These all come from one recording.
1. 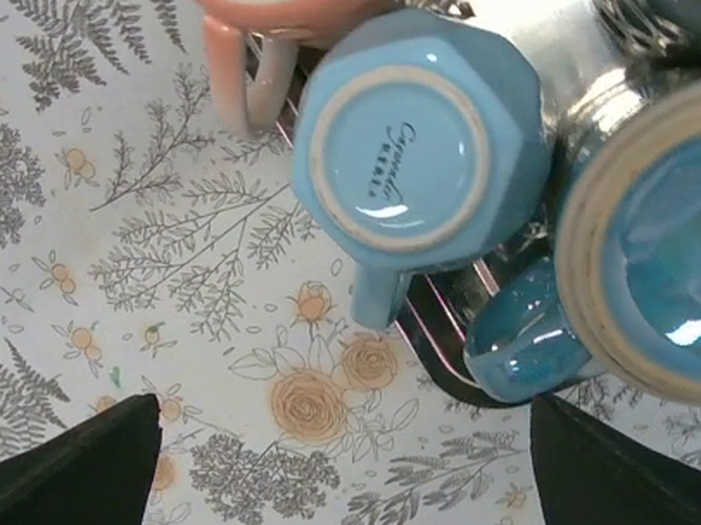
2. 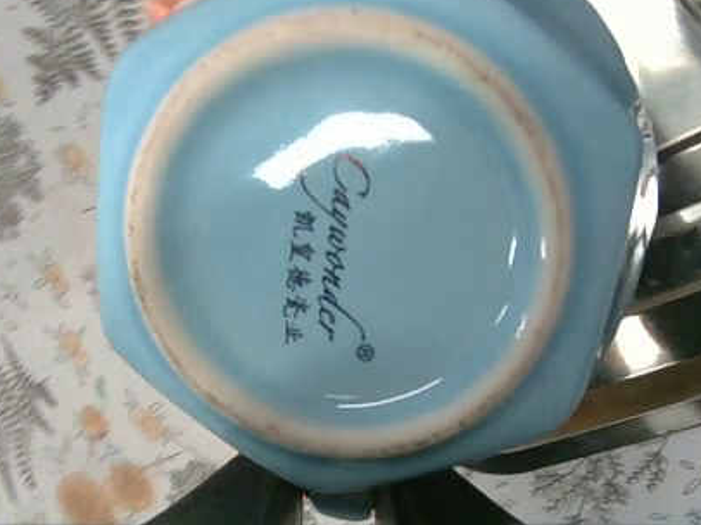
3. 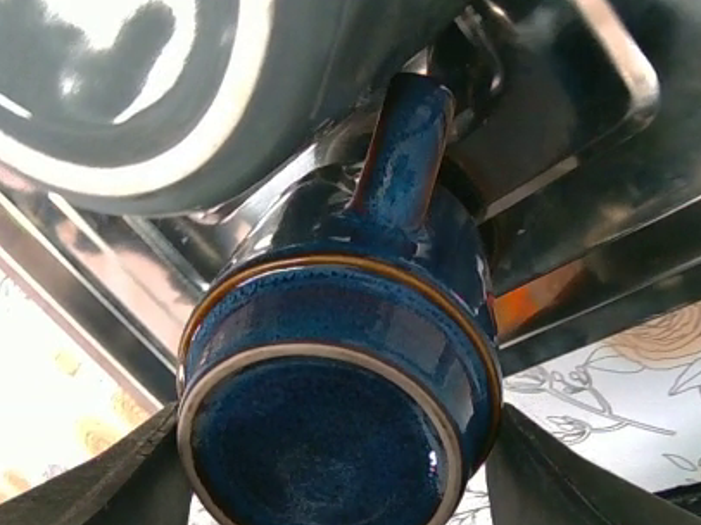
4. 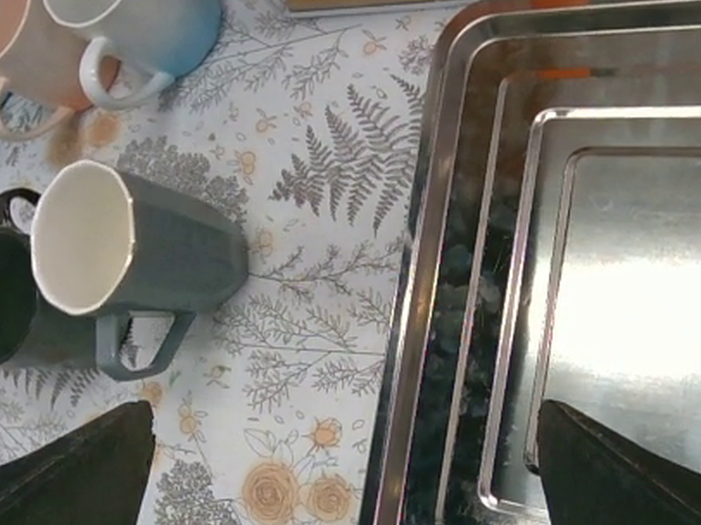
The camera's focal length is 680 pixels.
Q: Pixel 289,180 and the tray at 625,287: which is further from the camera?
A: Pixel 289,180.
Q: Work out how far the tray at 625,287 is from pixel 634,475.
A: 27.4 centimetres.
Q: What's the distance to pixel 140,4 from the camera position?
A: 43.5 centimetres.
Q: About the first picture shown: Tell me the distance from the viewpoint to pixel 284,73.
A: 27.0 centimetres.
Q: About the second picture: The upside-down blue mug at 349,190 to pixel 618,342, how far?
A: 19.7 centimetres.
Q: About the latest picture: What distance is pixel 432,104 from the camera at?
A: 41.4 centimetres.
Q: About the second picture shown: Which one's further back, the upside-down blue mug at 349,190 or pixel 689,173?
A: Pixel 689,173.
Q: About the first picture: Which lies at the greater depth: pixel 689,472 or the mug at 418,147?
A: The mug at 418,147.
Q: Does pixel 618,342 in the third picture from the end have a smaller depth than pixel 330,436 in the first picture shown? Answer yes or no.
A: Yes.
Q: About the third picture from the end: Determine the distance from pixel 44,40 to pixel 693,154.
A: 26.7 centimetres.
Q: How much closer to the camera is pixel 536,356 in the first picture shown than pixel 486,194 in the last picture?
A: 19.4 centimetres.
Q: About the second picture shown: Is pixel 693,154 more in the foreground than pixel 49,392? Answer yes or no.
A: Yes.
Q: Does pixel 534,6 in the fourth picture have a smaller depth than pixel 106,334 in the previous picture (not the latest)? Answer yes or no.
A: No.
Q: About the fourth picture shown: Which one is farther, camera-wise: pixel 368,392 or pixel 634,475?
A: Pixel 368,392.
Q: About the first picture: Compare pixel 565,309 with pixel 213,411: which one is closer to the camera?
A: Pixel 565,309.
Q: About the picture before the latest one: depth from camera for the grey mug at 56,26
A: 9.1 centimetres.
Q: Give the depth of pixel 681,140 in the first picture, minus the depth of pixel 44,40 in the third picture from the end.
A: -15.1 centimetres.
